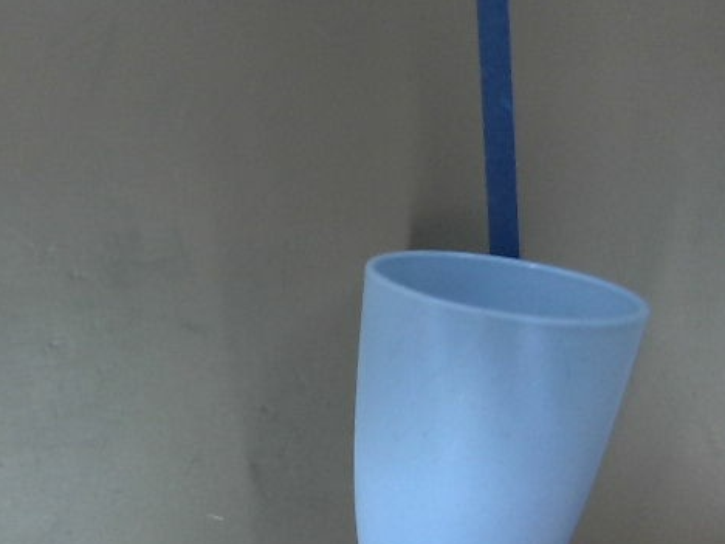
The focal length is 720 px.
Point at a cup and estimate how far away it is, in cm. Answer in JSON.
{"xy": [498, 358], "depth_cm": 17.9}
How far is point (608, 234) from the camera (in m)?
0.24
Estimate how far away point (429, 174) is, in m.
0.23
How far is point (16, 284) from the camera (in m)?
0.24
